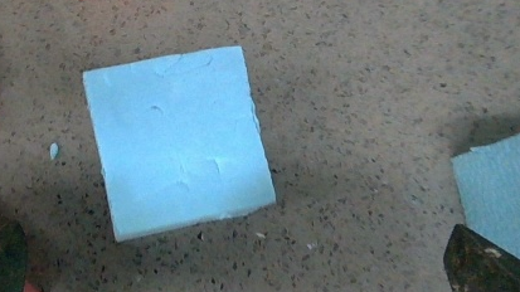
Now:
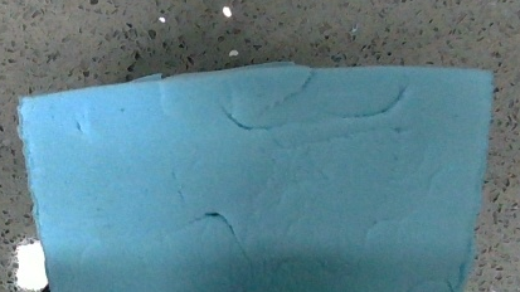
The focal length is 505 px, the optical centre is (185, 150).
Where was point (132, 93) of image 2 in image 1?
moved
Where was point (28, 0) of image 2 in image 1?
[396, 80]
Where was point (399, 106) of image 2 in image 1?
moved
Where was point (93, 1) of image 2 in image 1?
[440, 84]
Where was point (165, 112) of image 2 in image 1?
moved
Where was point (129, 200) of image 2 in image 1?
moved
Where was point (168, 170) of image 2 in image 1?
moved
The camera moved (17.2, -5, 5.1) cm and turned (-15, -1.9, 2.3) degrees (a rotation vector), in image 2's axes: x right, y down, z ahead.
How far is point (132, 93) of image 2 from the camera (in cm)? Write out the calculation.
Same point in image 1: it moved, so can't triangulate
Depth by eye ≈ 6.4 cm
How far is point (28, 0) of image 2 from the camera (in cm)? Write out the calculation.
Same point in image 1: (396, 80)
Lens distortion: small
Without the rotation = (396, 80) rotated by (15, 1.9, -2.3) degrees = (427, -75)
Shift in x = 427 - 28 = 399 px
Pixels from centre = 427 - 185 = 242 px
Depth = (focal length · move right - pixels from centre · move ahead) / shift = (505 · 17.2 - 242 · 5.1) / 399 = (8686 - 1234.2) / 399 = 7451.8 / 399 = 18.7 cm
